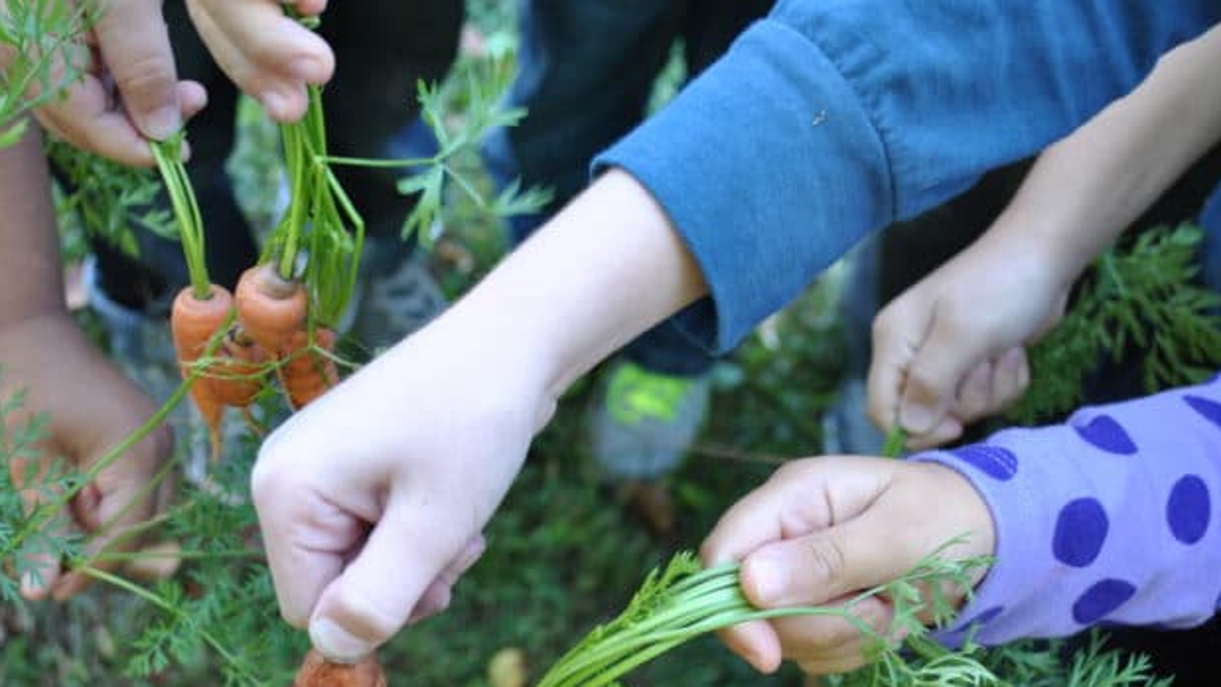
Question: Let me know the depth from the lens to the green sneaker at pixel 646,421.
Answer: 0.984 metres.

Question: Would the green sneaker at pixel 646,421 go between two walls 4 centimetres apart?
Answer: No.

